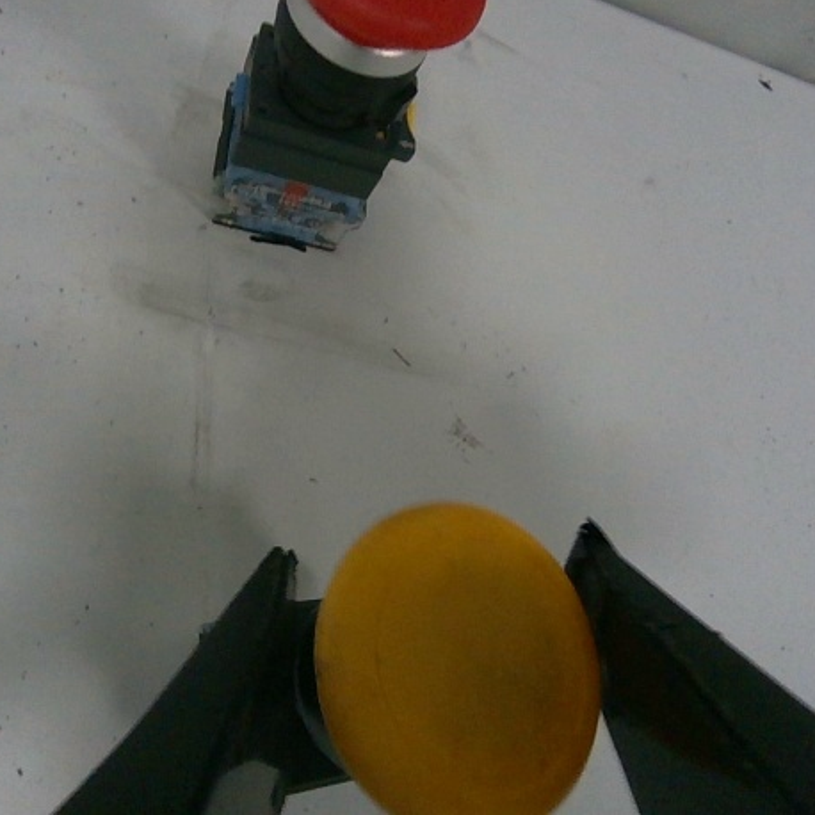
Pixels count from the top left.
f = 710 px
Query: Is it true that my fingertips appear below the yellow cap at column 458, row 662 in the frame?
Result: No.
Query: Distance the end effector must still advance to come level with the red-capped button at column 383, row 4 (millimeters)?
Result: 56
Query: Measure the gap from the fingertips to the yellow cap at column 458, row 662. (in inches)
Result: 1.0
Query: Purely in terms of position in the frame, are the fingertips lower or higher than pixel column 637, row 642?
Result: Higher.
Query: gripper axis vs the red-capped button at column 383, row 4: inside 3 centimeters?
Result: No.
